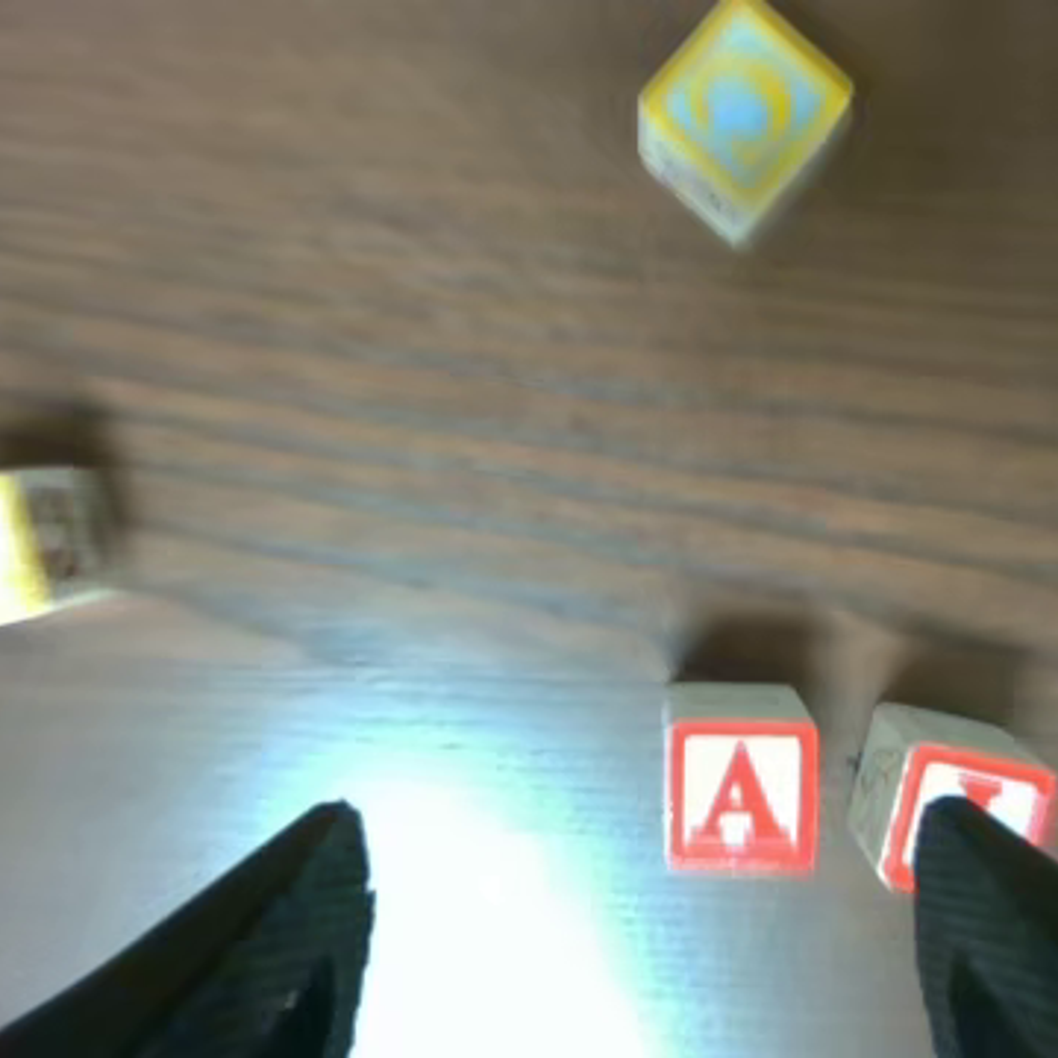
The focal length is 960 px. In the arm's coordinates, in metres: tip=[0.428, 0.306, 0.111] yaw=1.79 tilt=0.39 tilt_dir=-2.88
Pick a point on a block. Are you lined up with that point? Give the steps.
Block: at (745, 101)
Going straight down, the gripper lands at: (640, 656)
Gap right in the picture ≈ 0.019 m
Gap up in the picture ≈ 0.109 m
Picture right, in the arm's axes = (cos(yaw), sin(yaw)) = (cos(1.79), sin(1.79)) = (-0.217, 0.976)
Picture up, in the arm's axes = (-sin(yaw), cos(yaw)) = (-0.976, -0.217)
Move = gap right × picture right + gap up × picture up = 0.019 × (-0.217, 0.976) + 0.109 × (-0.976, -0.217) = (-0.111, -0.005) m
Goal = tip + move = (0.428, 0.306) + (-0.111, -0.005) = (0.317, 0.301) m
Distance to move = √((-0.111)² + (-0.005)²) = 0.111 m
Lined up (within 0.02 m)? 0.111 ≥ 0.02, so no
